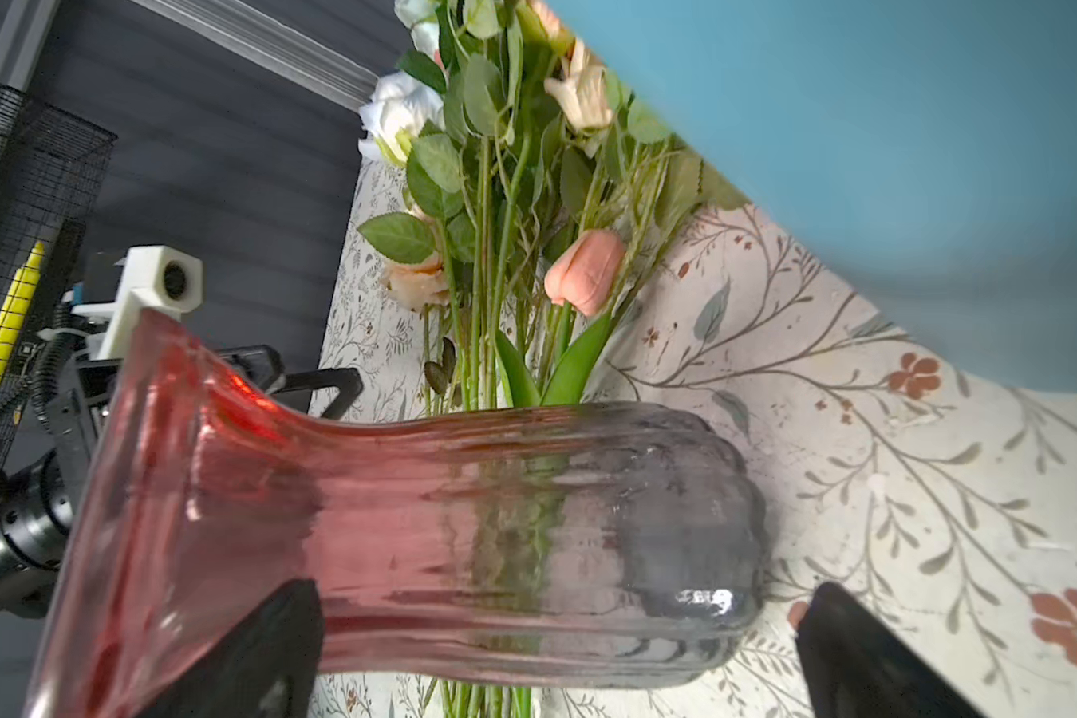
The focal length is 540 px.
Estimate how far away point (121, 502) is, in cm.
9.1
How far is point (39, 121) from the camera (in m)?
0.60
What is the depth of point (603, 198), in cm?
31.7
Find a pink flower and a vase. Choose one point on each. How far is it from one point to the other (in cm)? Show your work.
Pink flower: at (581, 279), depth ≈ 27.6 cm
Vase: at (544, 545), depth ≈ 15.8 cm
Gap in the image plane ≈ 8.0 cm
Depth gap = 27.6 − 15.8 = 11.8 cm
Distance = √(gap in the image plane² + depth gap²) = √(8.0² + 11.8²) = 14.3 cm
